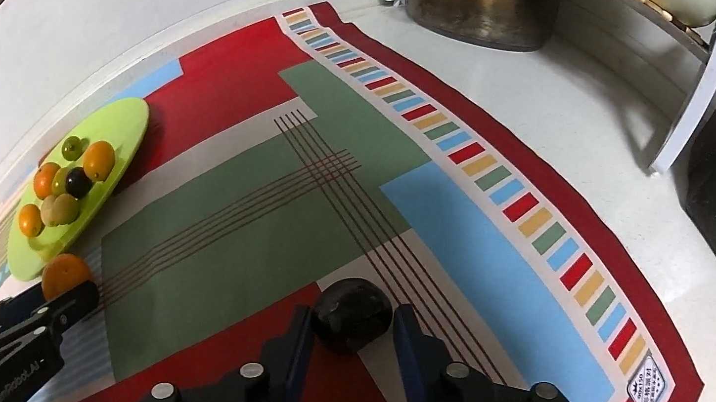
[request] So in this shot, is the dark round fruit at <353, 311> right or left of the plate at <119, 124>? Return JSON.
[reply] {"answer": "right"}
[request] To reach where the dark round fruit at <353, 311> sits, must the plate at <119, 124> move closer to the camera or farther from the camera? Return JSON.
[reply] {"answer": "closer"}
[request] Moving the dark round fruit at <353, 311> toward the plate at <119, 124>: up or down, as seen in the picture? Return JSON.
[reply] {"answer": "up"}
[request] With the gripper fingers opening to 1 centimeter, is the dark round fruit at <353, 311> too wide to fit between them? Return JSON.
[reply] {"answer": true}
